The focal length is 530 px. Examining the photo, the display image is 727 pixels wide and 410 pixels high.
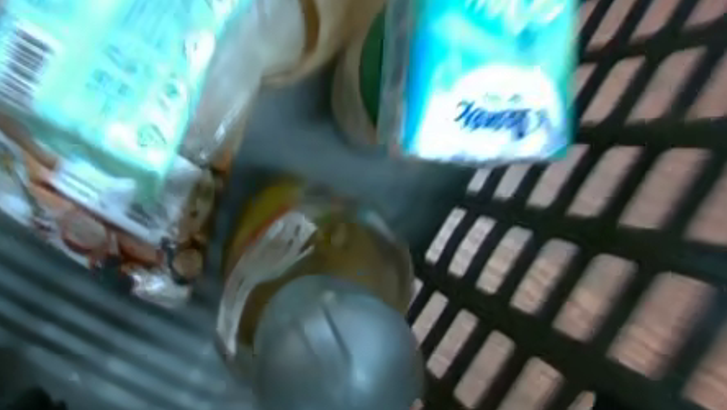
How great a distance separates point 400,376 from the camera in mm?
106

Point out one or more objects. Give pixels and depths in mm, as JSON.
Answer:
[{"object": "bottle", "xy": [321, 345], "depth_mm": 103}, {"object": "snack bag", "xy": [94, 223], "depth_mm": 241}, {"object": "pale green packet", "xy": [107, 50], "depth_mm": 205}]

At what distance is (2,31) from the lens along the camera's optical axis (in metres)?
0.195

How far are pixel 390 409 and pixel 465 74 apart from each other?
0.103 metres

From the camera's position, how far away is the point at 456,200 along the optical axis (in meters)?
0.270

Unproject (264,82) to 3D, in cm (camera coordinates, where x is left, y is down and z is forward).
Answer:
(4.9, -5.9, 26.0)

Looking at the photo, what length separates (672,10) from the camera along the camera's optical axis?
0.204m

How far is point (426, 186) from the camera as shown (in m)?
0.285

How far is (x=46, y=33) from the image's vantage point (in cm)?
20.0

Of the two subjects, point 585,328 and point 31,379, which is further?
point 31,379

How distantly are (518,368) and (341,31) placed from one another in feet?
0.595

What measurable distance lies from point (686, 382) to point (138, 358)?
245mm

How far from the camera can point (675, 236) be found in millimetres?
153

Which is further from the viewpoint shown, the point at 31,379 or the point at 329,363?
the point at 31,379

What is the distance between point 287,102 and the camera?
0.922 feet

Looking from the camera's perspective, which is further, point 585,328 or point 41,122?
point 41,122

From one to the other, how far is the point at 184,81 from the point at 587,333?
0.564ft

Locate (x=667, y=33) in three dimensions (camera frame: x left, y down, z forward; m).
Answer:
(-0.105, -0.059, 0.199)
